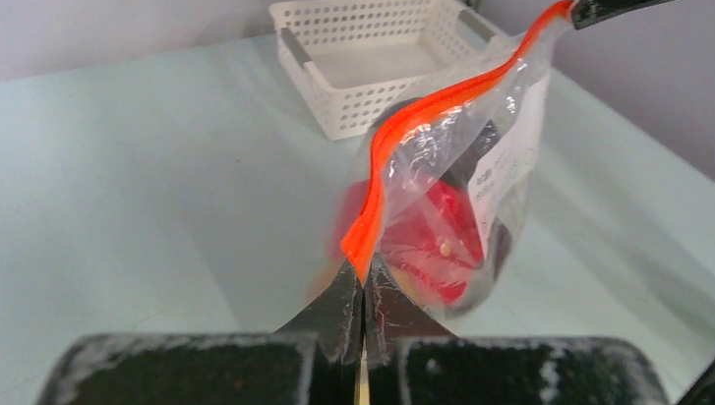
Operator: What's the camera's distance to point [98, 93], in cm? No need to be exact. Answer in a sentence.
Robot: From the look of it, point [98, 93] is 54 centimeters from the camera.
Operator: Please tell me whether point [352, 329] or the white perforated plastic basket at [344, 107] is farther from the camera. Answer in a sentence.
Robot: When point [352, 329] and the white perforated plastic basket at [344, 107] are compared by camera distance, the farther is the white perforated plastic basket at [344, 107].
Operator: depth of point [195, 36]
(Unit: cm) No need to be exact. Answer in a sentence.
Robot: Point [195, 36] has a depth from the camera of 63 centimeters.
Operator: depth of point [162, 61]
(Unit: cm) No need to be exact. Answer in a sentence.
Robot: The range from the camera to point [162, 61] is 60 centimeters.
